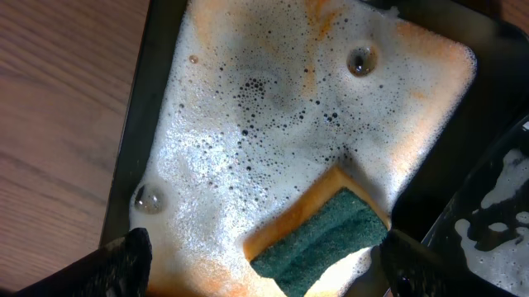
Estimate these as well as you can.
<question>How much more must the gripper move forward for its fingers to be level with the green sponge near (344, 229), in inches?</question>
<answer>2.4</answer>
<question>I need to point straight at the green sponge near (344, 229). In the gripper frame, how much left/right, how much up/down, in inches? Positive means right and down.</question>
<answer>2.0, 2.0</answer>
